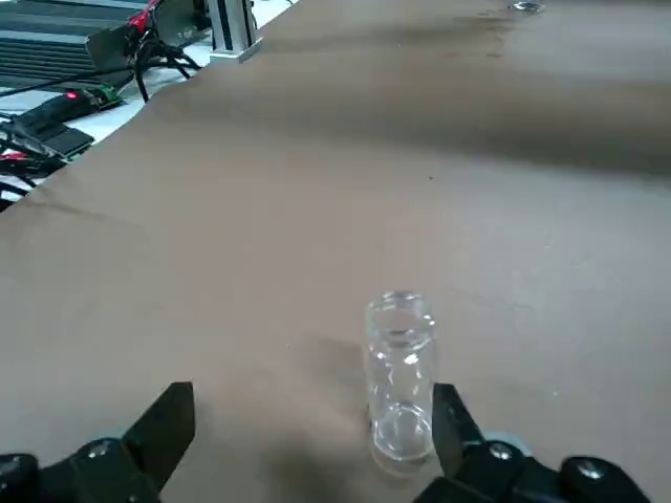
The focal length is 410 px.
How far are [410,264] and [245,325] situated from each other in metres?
0.105

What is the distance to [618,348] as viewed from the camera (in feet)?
0.679

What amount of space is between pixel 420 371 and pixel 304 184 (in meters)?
0.176

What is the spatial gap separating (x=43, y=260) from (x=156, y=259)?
7.5cm

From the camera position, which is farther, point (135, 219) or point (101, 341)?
point (135, 219)

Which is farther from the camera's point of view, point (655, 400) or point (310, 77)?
point (310, 77)

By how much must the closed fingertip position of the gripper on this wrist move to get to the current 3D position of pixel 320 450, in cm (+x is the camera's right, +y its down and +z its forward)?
(0.1, 3.2, 1.8)

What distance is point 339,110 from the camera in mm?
408

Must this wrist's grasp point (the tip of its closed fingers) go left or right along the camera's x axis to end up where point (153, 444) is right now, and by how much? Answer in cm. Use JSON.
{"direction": "left", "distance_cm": 4.2}

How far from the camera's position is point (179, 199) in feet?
1.002

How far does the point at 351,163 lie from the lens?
336mm

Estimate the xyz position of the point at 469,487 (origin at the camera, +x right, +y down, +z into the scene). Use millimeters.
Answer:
(25, 44, 76)

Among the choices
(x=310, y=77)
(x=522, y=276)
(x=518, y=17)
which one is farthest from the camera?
(x=518, y=17)

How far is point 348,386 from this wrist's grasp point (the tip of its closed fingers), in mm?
43

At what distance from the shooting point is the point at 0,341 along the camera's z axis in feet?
0.714

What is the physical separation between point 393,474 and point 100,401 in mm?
140

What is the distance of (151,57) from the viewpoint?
18.90 inches

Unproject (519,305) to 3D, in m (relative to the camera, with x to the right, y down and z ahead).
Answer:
(0.103, 0.027, 0.228)

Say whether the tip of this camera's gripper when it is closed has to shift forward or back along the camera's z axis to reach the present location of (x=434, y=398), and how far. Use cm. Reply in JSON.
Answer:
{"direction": "back", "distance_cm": 2.3}

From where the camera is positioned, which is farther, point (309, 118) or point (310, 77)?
point (310, 77)

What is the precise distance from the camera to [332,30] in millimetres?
596

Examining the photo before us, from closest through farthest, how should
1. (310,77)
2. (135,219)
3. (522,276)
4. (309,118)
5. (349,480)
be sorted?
(349,480)
(522,276)
(135,219)
(309,118)
(310,77)

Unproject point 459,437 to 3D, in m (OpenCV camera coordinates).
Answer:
(0.032, 0.047, 0.106)

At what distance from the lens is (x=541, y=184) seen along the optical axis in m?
0.312

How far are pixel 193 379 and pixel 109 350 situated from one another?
5.2 centimetres

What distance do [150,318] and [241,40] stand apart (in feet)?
1.367

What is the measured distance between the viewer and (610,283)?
0.239m
